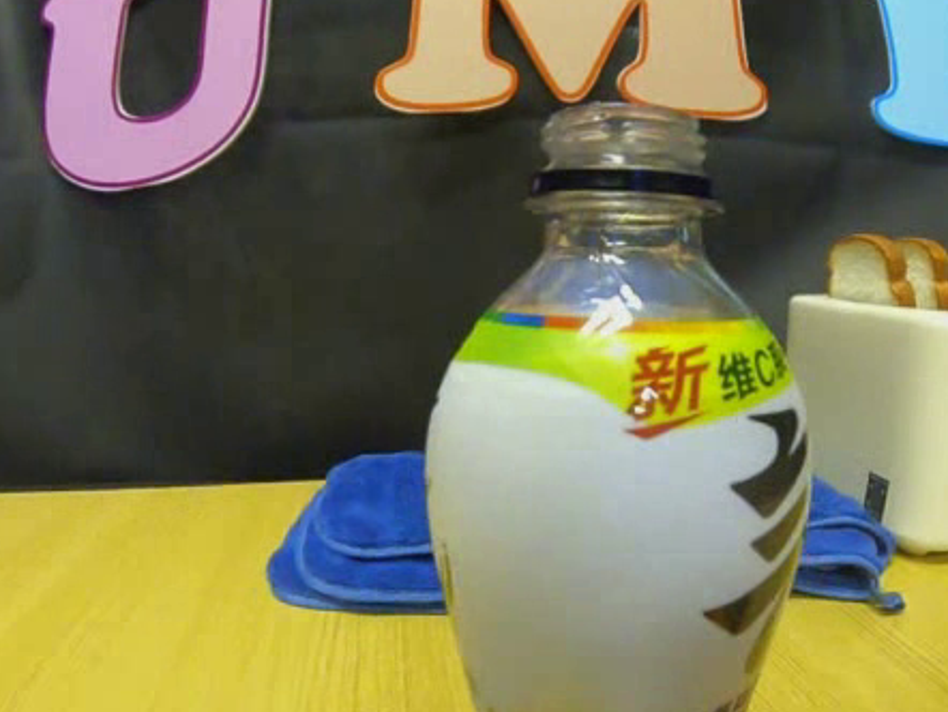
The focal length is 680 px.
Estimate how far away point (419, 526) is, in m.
0.371
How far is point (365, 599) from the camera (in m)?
0.324
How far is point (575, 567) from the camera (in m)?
0.089
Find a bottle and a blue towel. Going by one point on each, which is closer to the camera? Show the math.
Bottle: pixel (618, 462), depth ~ 8.6 cm
Blue towel: pixel (352, 565), depth ~ 34.7 cm
Comparison: 8.6 < 34.7
Closer to the camera: bottle
